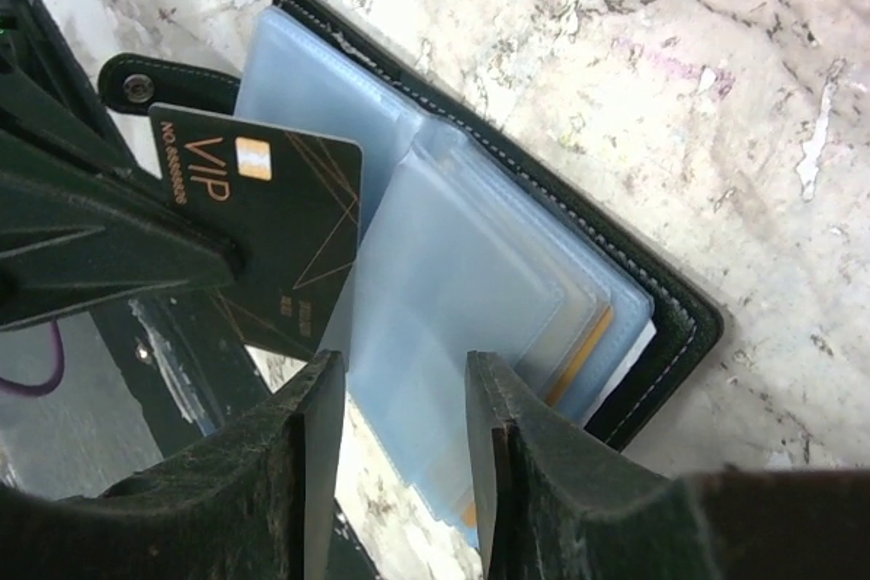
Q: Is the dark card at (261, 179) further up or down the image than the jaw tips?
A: Up.
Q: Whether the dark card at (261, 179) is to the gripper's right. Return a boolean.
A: False
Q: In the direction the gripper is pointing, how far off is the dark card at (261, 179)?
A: About 4.2 cm.
